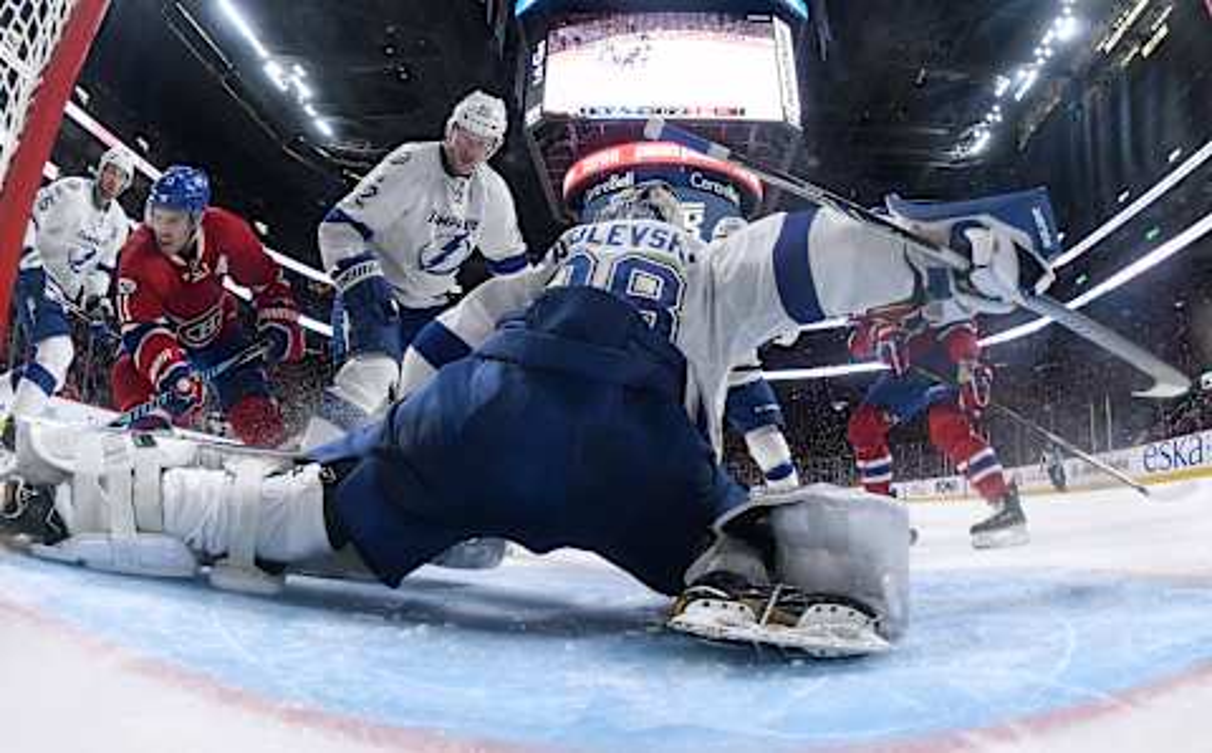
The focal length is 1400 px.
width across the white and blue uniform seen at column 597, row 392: 0.67 meters.
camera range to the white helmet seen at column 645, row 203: 3.01 meters.
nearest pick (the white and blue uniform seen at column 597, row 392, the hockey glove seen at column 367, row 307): The white and blue uniform.
